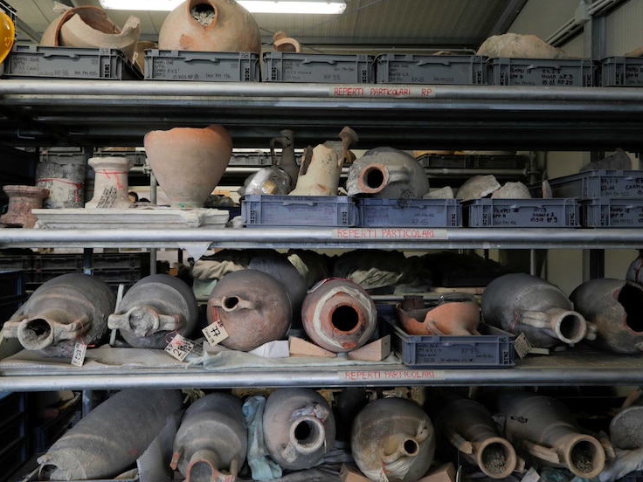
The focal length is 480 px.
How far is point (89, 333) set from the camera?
2389 mm

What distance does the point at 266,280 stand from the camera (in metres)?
2.44

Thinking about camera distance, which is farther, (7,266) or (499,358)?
(7,266)

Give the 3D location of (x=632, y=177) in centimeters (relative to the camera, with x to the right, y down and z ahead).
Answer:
(159, -32, 240)

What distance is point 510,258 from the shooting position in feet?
20.1

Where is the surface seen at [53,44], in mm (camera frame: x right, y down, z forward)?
(-1394, -1027, 2505)

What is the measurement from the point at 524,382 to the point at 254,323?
4.35ft

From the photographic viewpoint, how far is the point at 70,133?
3.09 metres

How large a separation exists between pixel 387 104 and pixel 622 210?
131 centimetres

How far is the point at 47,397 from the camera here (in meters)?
3.38

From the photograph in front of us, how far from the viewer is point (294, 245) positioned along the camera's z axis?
93.0 inches

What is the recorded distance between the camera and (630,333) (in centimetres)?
240

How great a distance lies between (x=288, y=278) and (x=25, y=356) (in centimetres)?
137

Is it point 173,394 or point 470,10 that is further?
point 470,10

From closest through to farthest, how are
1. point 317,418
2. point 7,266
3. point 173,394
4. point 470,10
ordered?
point 317,418 → point 173,394 → point 7,266 → point 470,10

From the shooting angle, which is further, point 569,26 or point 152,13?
point 152,13

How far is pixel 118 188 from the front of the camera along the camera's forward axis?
2.59 m

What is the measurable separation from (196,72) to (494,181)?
1632 millimetres

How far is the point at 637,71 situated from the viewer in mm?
2416

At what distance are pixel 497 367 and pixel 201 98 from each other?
1959mm

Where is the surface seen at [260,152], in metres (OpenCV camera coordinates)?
(-0.59, -0.87, 4.67)

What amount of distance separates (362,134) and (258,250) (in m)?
0.98

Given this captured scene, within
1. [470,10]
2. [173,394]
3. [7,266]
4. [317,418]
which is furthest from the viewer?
[470,10]
